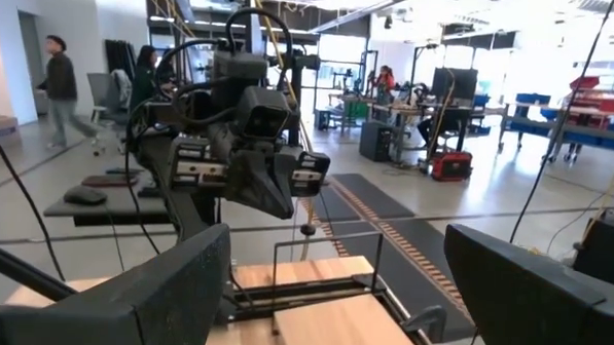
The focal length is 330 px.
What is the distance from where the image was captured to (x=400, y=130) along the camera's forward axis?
15.790ft

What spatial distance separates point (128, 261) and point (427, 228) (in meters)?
2.375

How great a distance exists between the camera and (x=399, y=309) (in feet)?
2.113

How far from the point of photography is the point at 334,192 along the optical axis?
366.1 centimetres

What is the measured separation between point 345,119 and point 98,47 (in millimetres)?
3762

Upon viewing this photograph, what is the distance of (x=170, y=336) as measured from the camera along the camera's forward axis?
0.226ft

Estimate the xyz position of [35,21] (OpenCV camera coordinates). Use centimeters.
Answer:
(-386.1, -215.9, 478.3)

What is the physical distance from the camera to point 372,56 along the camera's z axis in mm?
5016

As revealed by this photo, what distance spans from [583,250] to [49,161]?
5184mm

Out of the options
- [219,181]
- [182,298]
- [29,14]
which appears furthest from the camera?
[29,14]

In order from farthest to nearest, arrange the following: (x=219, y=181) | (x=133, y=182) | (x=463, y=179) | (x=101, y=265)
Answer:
(x=463, y=179) → (x=101, y=265) → (x=133, y=182) → (x=219, y=181)

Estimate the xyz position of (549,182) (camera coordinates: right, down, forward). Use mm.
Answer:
(3221, 129, 4328)

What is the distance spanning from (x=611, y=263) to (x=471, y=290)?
8.198 ft

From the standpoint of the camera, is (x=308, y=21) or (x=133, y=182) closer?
(x=133, y=182)

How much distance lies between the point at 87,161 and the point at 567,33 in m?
6.348

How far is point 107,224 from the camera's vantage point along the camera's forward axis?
3.045 feet

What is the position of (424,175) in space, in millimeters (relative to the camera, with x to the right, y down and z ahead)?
(1596, 36, 4501)

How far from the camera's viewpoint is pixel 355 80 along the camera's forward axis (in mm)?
5129

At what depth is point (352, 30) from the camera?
4942mm

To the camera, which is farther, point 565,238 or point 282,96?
point 565,238

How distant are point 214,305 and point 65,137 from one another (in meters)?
5.358

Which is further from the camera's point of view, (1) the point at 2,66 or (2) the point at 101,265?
(1) the point at 2,66

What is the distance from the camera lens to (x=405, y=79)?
5063mm
